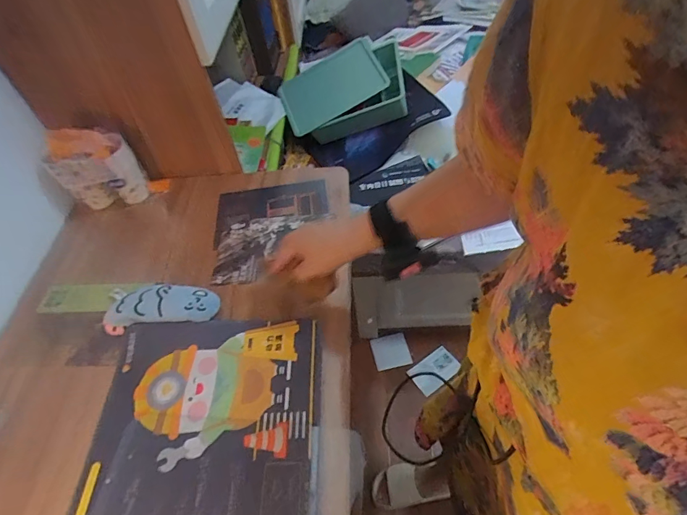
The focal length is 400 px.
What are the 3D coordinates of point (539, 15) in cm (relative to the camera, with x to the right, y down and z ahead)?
(9.9, -12.2, 20.2)

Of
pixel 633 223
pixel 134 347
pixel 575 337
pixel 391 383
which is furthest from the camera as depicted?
pixel 391 383

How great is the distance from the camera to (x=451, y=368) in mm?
1277

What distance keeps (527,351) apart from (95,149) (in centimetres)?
70.0

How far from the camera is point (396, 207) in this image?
452 mm

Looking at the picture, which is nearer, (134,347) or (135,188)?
(134,347)

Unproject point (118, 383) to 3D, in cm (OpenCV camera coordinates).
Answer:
(-31.1, 17.4, 55.2)

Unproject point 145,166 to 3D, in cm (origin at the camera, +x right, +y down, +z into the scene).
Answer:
(-40.3, -18.6, 81.4)

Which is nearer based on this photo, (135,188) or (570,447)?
(570,447)

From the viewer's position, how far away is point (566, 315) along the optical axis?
0.779ft

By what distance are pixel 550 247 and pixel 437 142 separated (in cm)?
93.0

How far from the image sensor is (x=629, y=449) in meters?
0.216

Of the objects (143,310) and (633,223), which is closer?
(633,223)

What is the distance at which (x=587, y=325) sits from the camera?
225 mm

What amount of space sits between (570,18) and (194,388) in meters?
0.548

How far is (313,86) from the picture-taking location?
127.5 cm

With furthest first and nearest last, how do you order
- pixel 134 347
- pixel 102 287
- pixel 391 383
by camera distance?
pixel 391 383 > pixel 102 287 > pixel 134 347

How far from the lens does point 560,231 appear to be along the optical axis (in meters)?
0.228

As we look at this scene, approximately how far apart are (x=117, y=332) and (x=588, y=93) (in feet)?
2.040

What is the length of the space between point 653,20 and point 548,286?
14.1cm

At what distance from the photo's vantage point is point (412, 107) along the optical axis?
1134mm

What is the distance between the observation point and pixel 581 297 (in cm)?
22.4

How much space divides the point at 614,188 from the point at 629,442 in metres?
0.138
